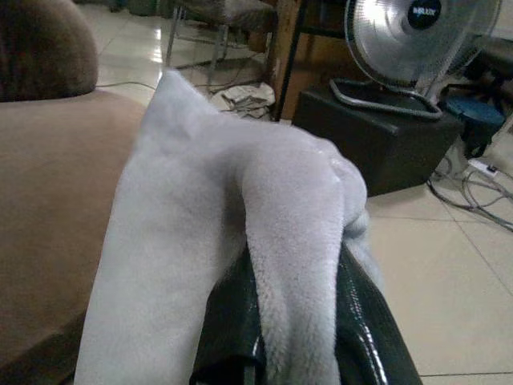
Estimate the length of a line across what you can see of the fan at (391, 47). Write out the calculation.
True size ≈ 40.7 cm
Endpoints: (346, 40), (470, 60)
Size in the image = √((470 - 346)² + (60 - 40)²) = 126 px
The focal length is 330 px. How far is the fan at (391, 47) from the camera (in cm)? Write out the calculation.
Depth = focal length × true size / size in the image = 330 × 40.7 / 126 = 106.6 cm
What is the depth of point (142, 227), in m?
0.114
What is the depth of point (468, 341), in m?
0.894
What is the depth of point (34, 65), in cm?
74.9
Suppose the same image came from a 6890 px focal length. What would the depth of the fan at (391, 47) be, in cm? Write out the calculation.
Depth = focal length × true size / size in the image = 6890 × 40.7 / 126 = 2225.6 cm
